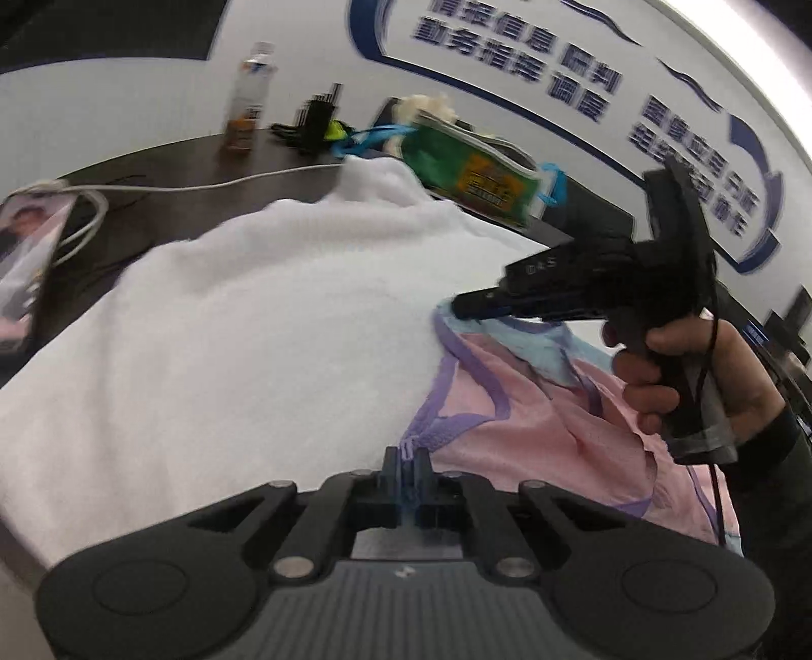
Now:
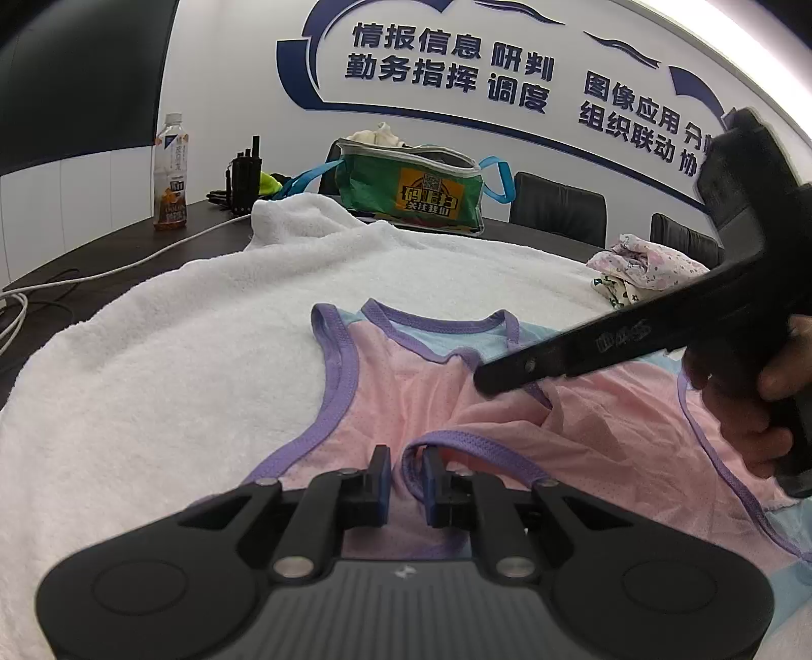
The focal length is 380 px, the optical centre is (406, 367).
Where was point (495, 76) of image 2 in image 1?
[560, 75]
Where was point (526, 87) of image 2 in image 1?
[586, 93]
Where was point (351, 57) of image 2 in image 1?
[423, 20]
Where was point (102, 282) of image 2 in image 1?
[175, 196]
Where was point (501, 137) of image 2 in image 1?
[551, 135]
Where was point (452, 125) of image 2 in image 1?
[506, 110]
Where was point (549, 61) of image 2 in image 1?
[616, 76]
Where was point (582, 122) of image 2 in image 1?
[632, 141]
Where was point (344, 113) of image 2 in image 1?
[403, 72]
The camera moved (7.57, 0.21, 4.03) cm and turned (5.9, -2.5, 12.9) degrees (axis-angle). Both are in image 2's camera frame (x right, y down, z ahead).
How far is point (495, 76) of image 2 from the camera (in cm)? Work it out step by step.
Match in image 1: (560, 75)
Lens distortion: too large to triangulate
Estimated depth ≈ 194.9 cm
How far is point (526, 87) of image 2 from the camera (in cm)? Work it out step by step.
Match in image 1: (586, 93)
Lens distortion: too large to triangulate
Estimated depth ≈ 196.7 cm
